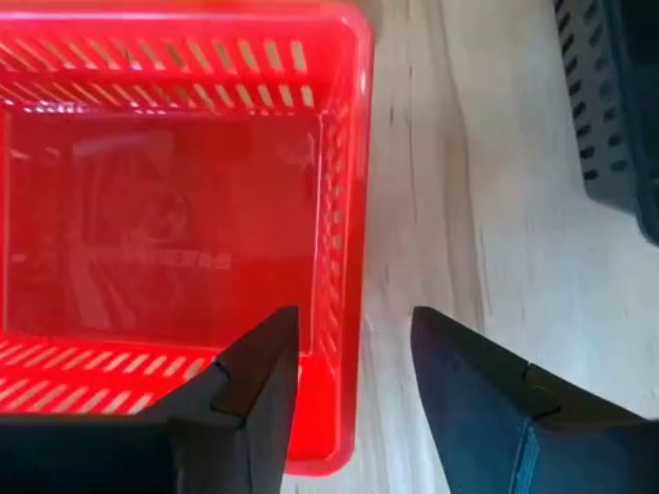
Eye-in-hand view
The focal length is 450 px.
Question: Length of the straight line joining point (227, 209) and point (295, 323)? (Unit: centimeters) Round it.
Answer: about 8 cm

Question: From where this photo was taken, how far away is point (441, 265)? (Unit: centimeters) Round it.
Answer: about 16 cm

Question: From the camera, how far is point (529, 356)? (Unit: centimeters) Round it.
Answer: about 16 cm

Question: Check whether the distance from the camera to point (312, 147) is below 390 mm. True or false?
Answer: true

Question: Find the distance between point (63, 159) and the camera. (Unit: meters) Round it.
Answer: about 0.17 m

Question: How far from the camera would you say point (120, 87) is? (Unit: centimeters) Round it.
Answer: about 15 cm

